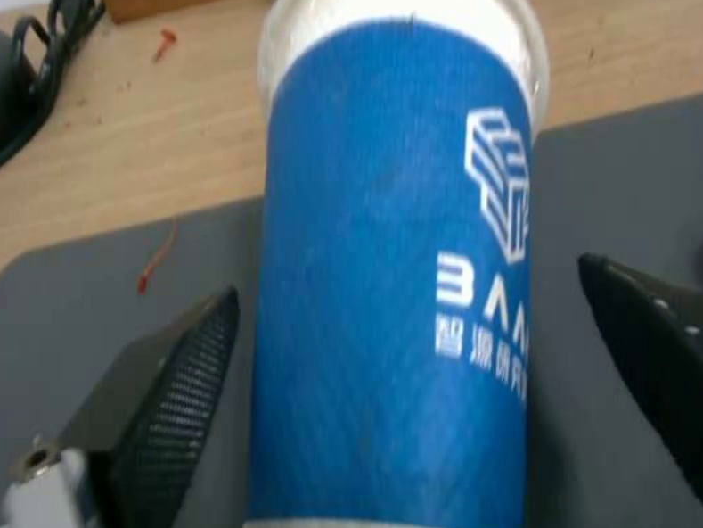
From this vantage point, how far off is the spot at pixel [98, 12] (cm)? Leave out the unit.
37.3
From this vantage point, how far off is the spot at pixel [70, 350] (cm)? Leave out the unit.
20.5
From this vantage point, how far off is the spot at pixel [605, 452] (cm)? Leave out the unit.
14.2
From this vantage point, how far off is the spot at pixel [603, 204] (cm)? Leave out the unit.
19.9
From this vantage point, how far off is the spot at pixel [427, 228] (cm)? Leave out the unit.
9.5
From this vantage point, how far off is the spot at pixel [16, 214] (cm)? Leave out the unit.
27.3
